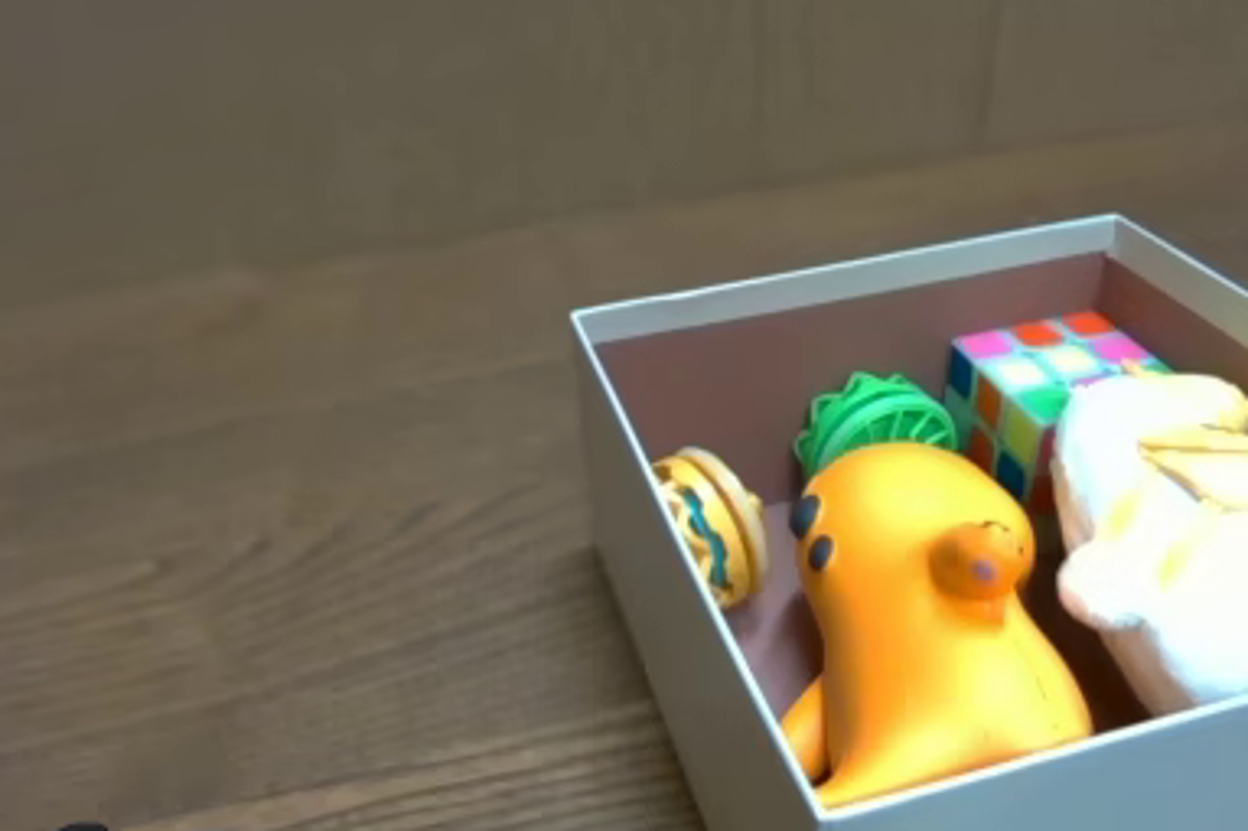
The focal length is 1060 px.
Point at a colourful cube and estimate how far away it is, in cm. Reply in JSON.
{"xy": [1018, 366], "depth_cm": 34.4}
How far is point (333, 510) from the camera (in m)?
0.399
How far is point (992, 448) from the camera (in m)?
0.347
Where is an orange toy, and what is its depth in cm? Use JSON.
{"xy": [946, 692], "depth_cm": 23.3}
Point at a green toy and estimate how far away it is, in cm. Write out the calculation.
Location: (881, 408)
Opposite edges: (806, 428), (941, 406)
Span in pixels = sqrt((941 - 806)**2 + (428 - 406)**2) = 137 px
Real span ~ 4.4 cm
Depth = focal length * real span / span in pixels = 1060 * 4.4 / 137 = 34.0 cm
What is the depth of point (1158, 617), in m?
0.248
